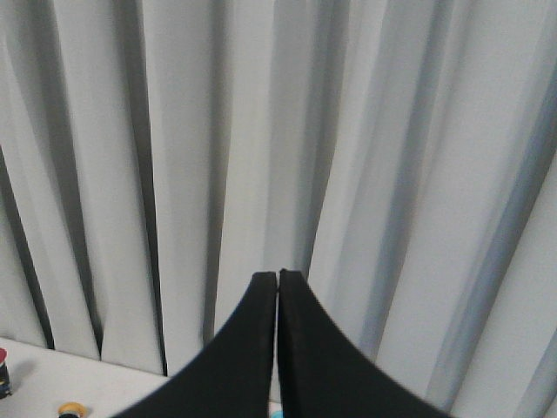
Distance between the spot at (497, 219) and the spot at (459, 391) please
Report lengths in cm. 28.4 cm
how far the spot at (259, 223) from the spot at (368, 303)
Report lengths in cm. 20.2 cm
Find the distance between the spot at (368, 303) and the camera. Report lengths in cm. 60.4 cm
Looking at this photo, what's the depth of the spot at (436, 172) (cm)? 49.0 cm
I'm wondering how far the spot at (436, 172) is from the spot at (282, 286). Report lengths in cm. 43.1 cm
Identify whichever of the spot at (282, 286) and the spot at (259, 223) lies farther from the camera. The spot at (259, 223)
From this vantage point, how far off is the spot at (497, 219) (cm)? 50.5 cm
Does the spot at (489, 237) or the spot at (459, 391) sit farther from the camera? The spot at (459, 391)
